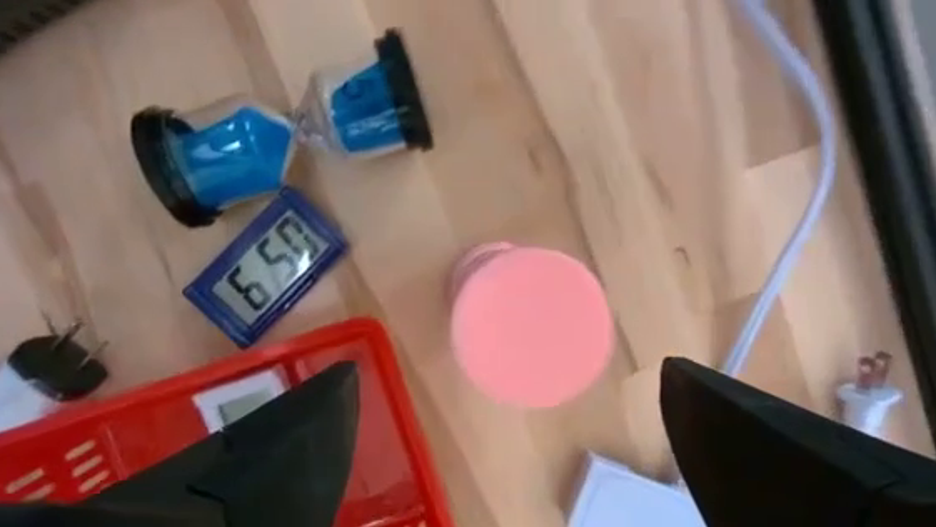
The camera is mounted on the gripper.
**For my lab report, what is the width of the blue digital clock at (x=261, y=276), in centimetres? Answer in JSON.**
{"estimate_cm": 4}

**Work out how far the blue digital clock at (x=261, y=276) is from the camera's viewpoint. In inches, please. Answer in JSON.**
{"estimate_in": 9}

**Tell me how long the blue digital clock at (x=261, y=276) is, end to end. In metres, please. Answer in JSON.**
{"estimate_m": 0.06}

